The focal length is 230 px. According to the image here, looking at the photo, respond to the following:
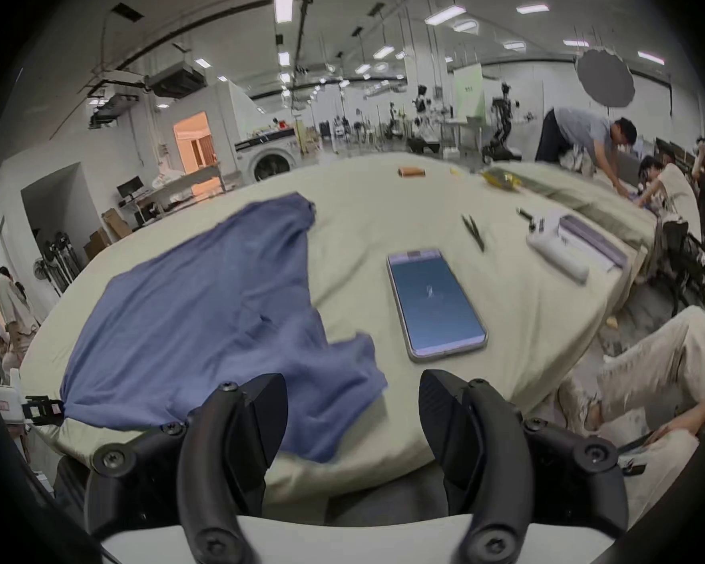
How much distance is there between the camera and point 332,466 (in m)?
0.124

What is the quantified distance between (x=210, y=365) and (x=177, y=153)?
305.09 inches

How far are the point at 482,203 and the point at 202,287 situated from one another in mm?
562

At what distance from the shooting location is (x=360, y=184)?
62.0 centimetres

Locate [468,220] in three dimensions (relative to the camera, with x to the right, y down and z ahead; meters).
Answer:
(0.205, -0.109, 0.360)

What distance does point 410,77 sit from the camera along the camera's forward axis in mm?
4819

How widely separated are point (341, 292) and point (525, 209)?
0.428 metres

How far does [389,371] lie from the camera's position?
177 mm

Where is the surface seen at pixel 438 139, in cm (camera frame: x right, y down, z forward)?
(186.2, -308.4, 407.7)

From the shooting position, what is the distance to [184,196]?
5.165m

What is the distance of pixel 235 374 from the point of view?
0.183 m

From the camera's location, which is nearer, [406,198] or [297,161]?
[406,198]

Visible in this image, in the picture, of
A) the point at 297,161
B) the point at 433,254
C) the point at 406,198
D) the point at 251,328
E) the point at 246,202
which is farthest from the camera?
the point at 297,161

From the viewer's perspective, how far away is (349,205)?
19.23 inches

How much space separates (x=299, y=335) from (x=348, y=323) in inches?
1.96

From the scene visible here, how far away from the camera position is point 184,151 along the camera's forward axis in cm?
478.3

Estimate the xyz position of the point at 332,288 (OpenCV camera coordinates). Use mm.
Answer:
(-24, 8, 271)

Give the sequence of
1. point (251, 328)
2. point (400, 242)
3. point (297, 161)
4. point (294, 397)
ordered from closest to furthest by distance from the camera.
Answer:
point (294, 397) → point (251, 328) → point (400, 242) → point (297, 161)

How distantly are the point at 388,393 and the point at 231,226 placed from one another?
19.21 inches

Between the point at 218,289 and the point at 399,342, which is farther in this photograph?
the point at 218,289

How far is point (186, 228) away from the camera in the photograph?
631 mm

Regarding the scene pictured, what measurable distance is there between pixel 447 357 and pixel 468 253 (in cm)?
16.6

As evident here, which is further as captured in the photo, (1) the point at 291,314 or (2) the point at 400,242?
(2) the point at 400,242
